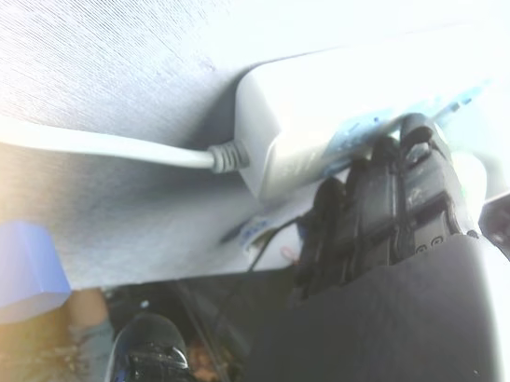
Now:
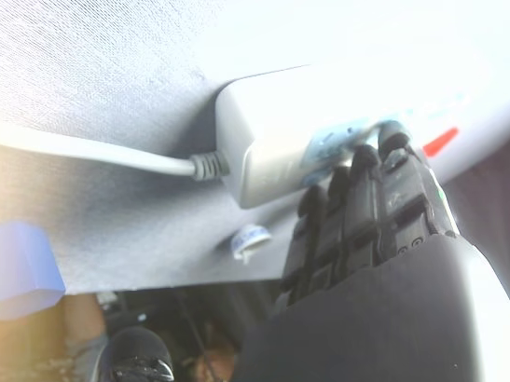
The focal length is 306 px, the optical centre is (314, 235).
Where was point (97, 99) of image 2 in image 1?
[100, 93]
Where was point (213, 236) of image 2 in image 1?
[219, 229]
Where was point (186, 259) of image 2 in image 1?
[191, 252]
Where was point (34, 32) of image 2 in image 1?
[31, 20]
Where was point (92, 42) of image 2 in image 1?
[95, 31]
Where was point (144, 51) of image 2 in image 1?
[151, 41]
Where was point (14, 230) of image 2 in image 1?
[16, 231]
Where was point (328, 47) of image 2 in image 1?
[346, 34]
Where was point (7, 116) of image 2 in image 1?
[4, 113]
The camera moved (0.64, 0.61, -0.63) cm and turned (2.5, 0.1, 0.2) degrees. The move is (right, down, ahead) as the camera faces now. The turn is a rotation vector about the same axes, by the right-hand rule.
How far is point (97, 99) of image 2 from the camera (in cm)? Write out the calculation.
In image 1: (100, 93)
Lens distortion: small
With the camera's turn undone = (100, 93) rotated by (-2.5, -0.1, -0.2) degrees = (103, 109)
Shift in y = 109 - 99 = 10 px
Pixels from centre = 109 - 235 = -126 px
Depth = (focal length * move down - pixels from centre * move ahead) / shift = (306 * 0.61 - (-126) * (-0.63)) / 10 = (186.66 - 79.38) / 10 = 107.28 / 10 = 10.7 cm
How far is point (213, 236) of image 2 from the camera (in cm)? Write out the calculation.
In image 1: (219, 229)
Lens distortion: small
With the camera's turn undone = (219, 229) rotated by (-2.5, -0.1, -0.2) degrees = (218, 243)
Shift in y = 243 - 236 = 7 px, too small to triangulate
Estimated depth ~ 27.7 cm
